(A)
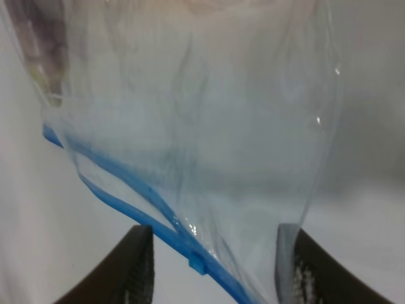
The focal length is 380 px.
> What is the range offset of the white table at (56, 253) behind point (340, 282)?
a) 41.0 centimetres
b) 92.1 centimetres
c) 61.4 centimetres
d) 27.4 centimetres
d
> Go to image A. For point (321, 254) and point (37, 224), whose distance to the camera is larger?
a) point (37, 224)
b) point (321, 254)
a
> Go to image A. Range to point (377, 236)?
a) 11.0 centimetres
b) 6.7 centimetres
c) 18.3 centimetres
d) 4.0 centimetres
a
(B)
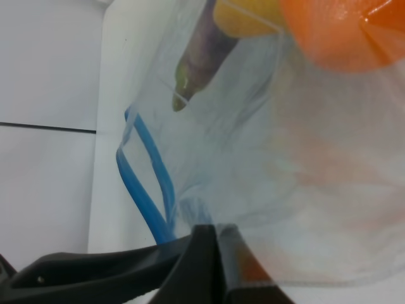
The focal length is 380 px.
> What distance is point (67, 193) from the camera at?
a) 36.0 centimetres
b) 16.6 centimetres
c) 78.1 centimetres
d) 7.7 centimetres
c
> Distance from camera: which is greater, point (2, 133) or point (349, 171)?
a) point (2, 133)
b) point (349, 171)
a
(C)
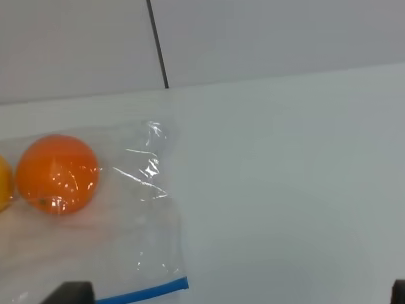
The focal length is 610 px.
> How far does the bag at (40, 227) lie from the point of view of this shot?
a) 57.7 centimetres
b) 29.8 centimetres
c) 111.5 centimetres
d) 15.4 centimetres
a
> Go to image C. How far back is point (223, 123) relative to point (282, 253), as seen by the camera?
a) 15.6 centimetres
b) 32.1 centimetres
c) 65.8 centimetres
a
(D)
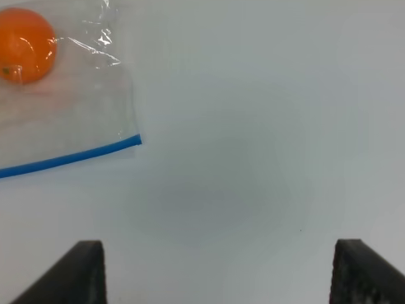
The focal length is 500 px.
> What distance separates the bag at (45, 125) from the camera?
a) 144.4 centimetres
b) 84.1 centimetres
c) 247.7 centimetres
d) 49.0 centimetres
d
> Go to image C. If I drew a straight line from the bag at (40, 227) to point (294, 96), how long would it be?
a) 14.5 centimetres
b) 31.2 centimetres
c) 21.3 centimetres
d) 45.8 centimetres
b
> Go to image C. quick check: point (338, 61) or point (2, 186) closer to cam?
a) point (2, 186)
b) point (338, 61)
a
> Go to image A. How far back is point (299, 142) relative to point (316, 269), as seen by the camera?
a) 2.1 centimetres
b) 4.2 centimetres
b
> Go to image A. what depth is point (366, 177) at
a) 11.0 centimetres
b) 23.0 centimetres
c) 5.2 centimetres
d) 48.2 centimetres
a
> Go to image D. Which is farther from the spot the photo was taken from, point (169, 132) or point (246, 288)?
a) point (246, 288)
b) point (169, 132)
b
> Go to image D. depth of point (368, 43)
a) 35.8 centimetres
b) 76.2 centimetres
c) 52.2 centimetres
c
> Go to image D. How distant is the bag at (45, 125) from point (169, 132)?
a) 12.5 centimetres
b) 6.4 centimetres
a
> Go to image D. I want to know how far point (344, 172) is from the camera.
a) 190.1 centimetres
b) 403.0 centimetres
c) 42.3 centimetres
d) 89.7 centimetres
c
